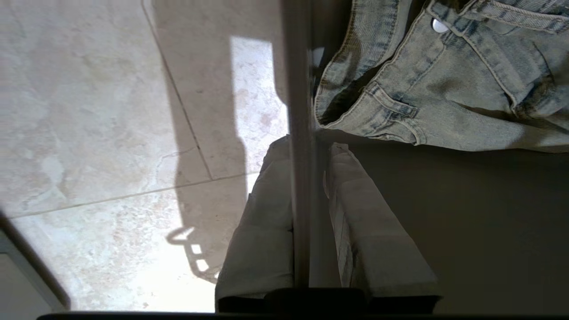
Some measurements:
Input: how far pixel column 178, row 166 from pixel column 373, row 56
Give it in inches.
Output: 14.4 inches
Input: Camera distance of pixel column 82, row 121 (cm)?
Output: 44.7 centimetres
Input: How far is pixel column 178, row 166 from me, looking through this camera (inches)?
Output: 18.9 inches
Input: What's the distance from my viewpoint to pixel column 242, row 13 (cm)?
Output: 37.7 centimetres
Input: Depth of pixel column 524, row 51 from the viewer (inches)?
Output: 8.5 inches
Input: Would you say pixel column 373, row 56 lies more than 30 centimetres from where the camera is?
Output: no
